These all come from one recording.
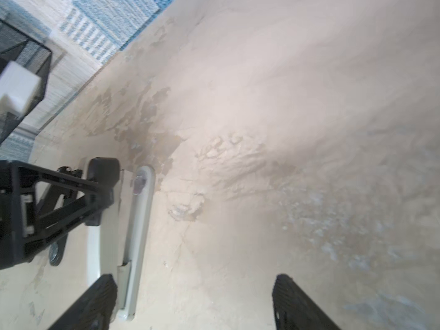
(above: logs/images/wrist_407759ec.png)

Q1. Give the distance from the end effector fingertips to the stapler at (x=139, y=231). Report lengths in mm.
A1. 151

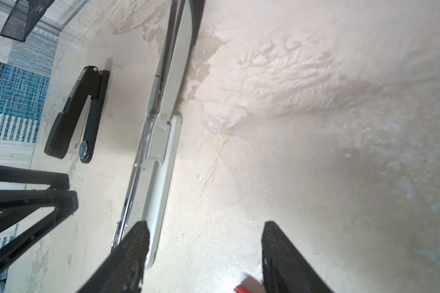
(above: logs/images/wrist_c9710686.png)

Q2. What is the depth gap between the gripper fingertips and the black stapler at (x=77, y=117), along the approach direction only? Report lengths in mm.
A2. 232

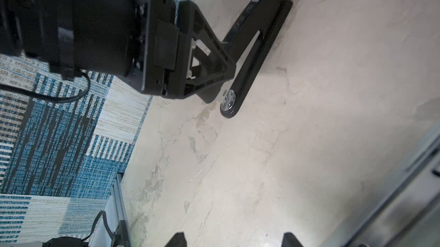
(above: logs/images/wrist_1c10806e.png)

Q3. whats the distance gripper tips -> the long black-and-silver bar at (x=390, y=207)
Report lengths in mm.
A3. 88

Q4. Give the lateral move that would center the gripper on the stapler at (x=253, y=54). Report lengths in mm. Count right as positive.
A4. +29

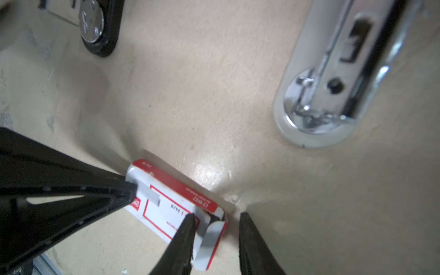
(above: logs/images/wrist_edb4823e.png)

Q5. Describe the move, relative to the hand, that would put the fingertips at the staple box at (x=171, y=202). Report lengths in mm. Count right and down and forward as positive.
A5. (-30, -3, +13)

